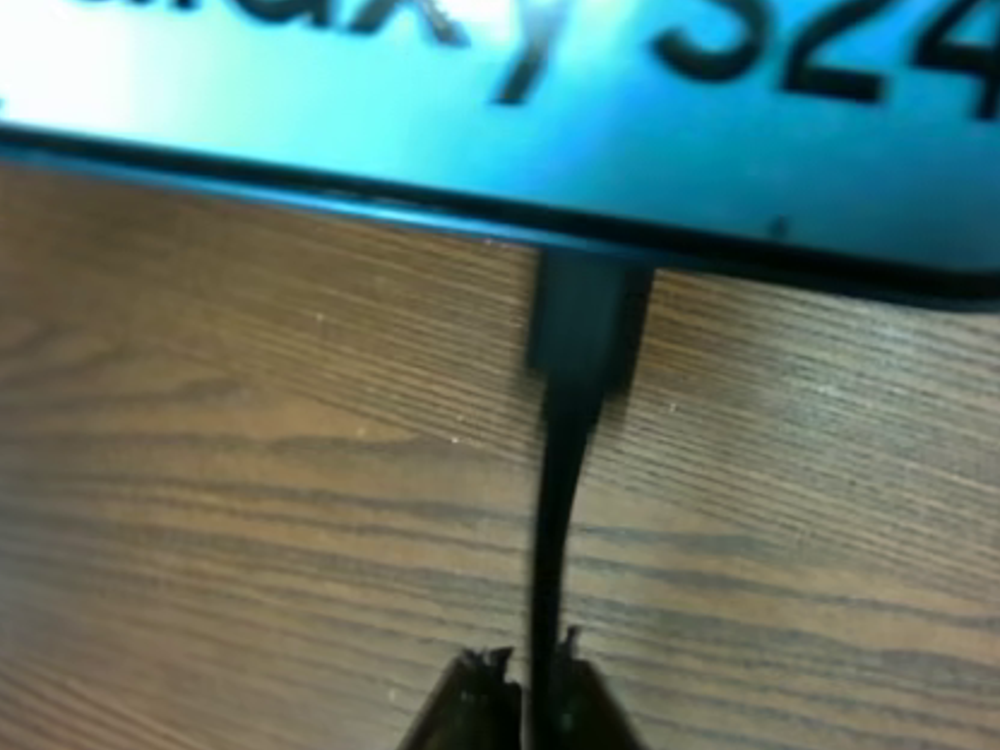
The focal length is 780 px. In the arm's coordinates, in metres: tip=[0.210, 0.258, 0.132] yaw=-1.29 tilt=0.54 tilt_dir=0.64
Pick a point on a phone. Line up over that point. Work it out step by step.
Phone: pixel (881, 140)
Where the gripper would land: (639, 563)
Error right in the image ≈ 0.030 m
Error up in the image ≈ 0.045 m
Image right, in the arm's axes = (cos(yaw), sin(yaw)) = (cos(-1.29), sin(-1.29)) = (0.277, -0.961)
Image up, in the arm's axes = (-sin(yaw), cos(yaw)) = (0.961, 0.277)
Move = error right * image right + error up * image up = 0.030 * (0.277, -0.961) + 0.045 * (0.961, 0.277) = (0.052, -0.016) m
New position = tip + move = (0.210, 0.258) + (0.052, -0.016) = (0.262, 0.242) m
Length of the move = sqrt(0.052^2 + (-0.016)^2) = 0.054 m
Already lined up (within 0.02 m)? 0.054 >= 0.02, so no
